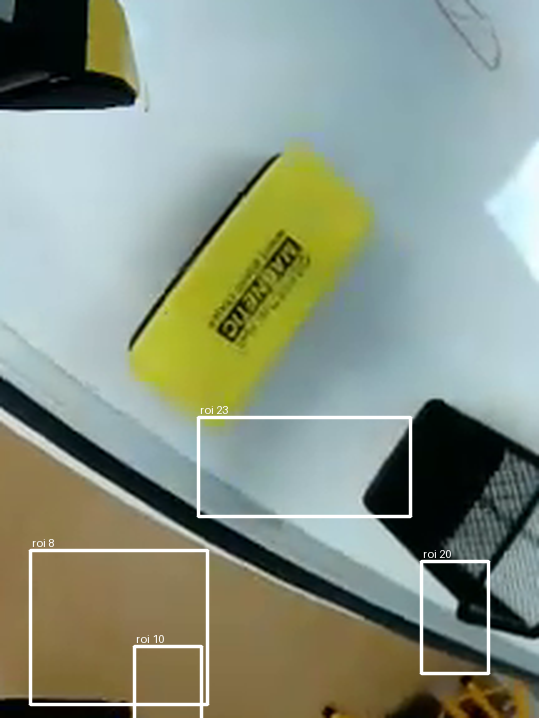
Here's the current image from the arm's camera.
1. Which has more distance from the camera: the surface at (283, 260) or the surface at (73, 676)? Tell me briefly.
Looks like the surface at (73, 676).
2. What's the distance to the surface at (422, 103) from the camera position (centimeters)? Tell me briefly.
I'd estimate 22.9 centimeters.
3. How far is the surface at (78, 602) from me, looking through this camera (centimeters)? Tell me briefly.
About 108.3 centimeters.
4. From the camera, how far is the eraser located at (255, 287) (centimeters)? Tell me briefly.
Its depth is about 20.1 centimeters.
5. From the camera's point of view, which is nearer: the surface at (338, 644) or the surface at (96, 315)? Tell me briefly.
That would be the surface at (96, 315).
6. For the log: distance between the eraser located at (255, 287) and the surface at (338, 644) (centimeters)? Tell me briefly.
About 144.5 centimeters apart.
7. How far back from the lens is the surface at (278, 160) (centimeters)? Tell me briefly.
19.3 centimeters.
